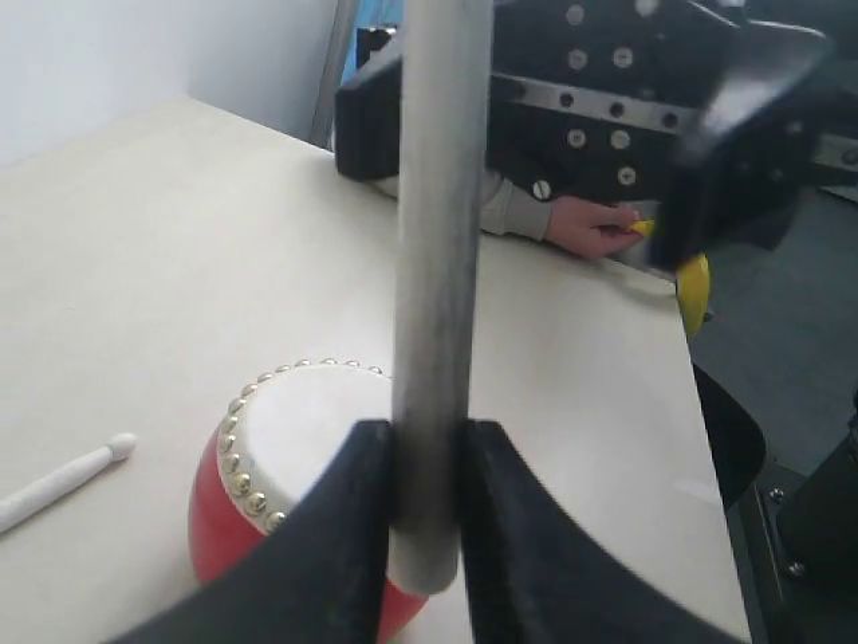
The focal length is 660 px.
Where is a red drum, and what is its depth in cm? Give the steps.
Location: (287, 444)
Edges: (189, 527), (356, 362)
Span in pixels = √((356 − 189)² + (527 − 362)²) = 235 px
Physical span ≈ 11.6 cm
Depth = focal length × physical span / span in pixels = 660 × 11.6 / 235 = 32.6 cm
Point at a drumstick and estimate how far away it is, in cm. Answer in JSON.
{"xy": [439, 201], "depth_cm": 10.9}
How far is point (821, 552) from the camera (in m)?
0.456
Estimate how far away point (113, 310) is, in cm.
50.4
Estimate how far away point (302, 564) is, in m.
0.072
